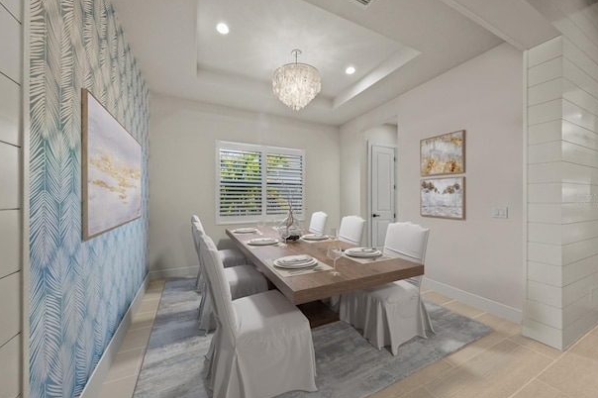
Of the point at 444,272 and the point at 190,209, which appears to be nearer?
the point at 444,272

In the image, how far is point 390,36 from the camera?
227 cm

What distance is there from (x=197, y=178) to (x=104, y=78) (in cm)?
219

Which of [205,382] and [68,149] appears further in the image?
[205,382]

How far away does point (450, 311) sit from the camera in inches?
99.6

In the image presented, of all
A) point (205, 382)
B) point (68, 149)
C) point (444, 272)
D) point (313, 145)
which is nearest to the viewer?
point (68, 149)

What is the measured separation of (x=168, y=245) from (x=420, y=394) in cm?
347

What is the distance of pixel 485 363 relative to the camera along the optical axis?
1757 millimetres

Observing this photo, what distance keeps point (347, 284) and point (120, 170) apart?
1969 millimetres

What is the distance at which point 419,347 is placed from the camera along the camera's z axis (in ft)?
6.30

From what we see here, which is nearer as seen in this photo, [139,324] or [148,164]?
[139,324]

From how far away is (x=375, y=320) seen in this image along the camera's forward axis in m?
1.90

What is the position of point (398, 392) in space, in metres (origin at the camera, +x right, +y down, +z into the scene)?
(0.62, 1.21, 1.50)

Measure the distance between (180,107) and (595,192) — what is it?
495cm

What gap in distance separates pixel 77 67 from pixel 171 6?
3.45ft

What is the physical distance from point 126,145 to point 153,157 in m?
1.53

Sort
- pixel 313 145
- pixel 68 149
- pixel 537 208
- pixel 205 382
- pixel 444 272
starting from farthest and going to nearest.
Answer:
1. pixel 313 145
2. pixel 444 272
3. pixel 537 208
4. pixel 205 382
5. pixel 68 149

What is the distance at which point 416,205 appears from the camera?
331 centimetres

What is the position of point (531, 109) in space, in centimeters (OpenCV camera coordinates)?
(197, -76, 209)

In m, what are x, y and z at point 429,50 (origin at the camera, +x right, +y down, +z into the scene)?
(1.35, -1.54, 2.53)

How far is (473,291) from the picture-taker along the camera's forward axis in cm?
269

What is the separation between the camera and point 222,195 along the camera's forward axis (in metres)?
3.93

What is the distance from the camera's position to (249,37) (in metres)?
2.49
